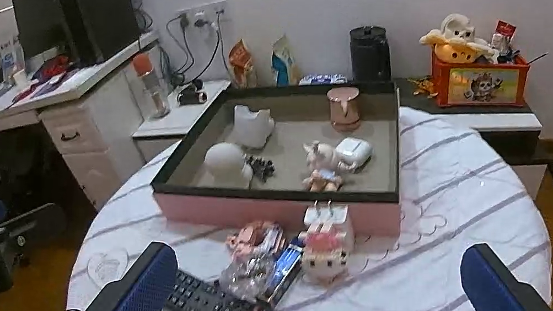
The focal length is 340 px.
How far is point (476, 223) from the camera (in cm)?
32.2
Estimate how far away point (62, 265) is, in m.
1.229
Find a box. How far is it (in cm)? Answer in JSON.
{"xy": [186, 194], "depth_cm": 35.6}
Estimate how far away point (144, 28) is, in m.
1.302
